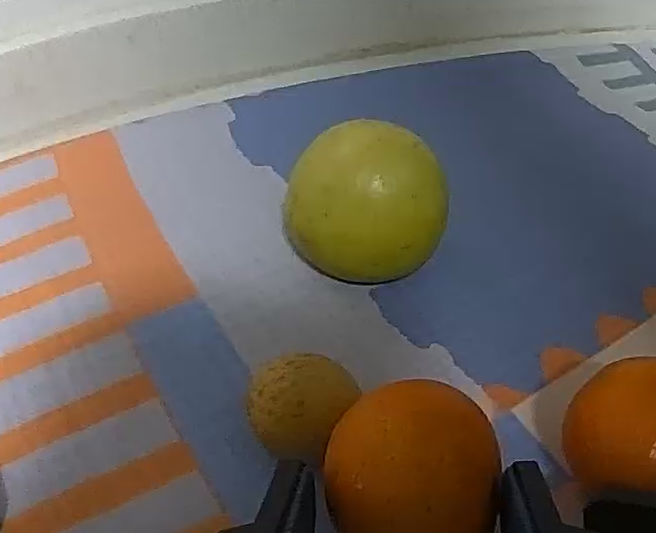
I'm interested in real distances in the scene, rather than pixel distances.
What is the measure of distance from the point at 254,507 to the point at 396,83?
8.58 inches

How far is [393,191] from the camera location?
0.17 meters

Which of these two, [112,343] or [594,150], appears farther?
[594,150]

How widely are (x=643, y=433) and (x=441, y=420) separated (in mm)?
49

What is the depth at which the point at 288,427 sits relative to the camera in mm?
134

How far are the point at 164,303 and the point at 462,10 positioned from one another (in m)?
0.26

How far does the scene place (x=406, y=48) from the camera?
329mm

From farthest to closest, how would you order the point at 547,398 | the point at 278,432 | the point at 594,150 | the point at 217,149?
the point at 594,150 → the point at 217,149 → the point at 547,398 → the point at 278,432

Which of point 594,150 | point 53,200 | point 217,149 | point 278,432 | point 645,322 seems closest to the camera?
point 278,432

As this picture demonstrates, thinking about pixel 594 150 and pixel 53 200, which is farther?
pixel 594 150

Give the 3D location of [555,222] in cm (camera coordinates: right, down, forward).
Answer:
(8.4, -1.7, 22.2)

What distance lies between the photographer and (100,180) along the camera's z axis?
0.22 m

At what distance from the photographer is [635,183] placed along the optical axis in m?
0.25

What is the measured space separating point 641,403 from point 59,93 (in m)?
0.24

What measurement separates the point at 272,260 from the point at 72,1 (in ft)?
0.50

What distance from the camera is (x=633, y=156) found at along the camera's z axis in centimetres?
26.7

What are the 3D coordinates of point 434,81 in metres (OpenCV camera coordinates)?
(0.051, -0.092, 0.297)

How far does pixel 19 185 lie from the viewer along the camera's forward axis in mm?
214

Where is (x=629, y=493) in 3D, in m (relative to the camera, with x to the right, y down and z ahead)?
(0.060, 0.045, 0.108)

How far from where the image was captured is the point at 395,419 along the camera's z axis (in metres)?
0.11

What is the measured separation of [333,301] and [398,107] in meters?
0.12

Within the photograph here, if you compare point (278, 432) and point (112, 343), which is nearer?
point (278, 432)

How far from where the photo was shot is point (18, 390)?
15.2 cm
